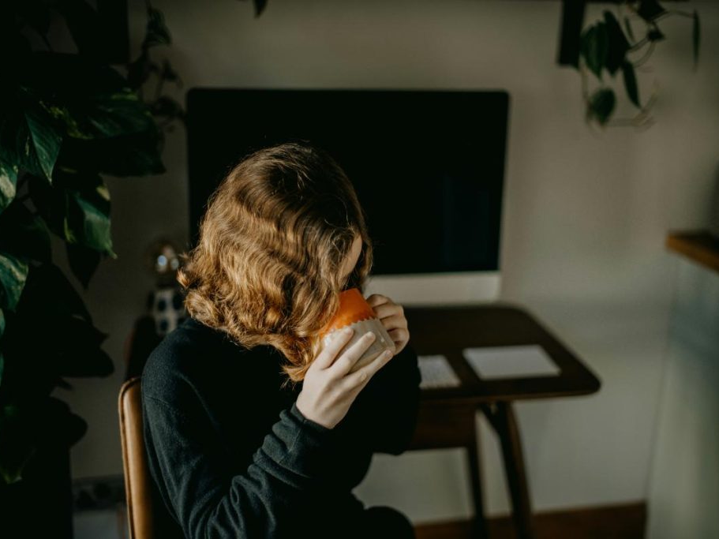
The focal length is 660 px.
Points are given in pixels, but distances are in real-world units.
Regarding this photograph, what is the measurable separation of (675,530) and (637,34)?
147cm

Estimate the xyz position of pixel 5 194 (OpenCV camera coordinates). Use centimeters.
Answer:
(-56, -12, 104)

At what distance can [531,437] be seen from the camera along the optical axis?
2076 millimetres

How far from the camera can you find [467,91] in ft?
4.72

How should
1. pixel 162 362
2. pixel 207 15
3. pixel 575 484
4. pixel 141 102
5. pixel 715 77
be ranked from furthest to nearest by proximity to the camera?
pixel 575 484 → pixel 715 77 → pixel 207 15 → pixel 141 102 → pixel 162 362

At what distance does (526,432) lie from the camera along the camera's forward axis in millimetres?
2066

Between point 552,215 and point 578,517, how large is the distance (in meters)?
1.02

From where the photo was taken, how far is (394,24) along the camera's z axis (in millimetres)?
1630

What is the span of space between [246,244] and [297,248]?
74 mm

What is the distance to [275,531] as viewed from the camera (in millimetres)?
845

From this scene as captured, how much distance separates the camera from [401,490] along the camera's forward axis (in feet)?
6.70

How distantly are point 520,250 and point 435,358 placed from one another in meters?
0.55

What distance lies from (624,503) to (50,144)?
2.05 m

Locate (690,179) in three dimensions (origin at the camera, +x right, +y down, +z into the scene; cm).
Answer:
(94, -26, 189)

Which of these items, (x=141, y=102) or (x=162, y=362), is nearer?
(x=162, y=362)

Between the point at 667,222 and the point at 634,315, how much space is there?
290 millimetres

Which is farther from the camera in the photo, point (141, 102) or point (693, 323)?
point (693, 323)

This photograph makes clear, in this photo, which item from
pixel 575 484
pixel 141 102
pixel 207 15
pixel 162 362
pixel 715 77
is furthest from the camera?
pixel 575 484

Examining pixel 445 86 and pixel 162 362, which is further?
pixel 445 86

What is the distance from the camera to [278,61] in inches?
62.9

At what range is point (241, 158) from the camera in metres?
1.33

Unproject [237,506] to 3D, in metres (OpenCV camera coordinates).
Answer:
(-0.16, 0.30, 0.85)

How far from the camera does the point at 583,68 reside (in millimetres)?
1725
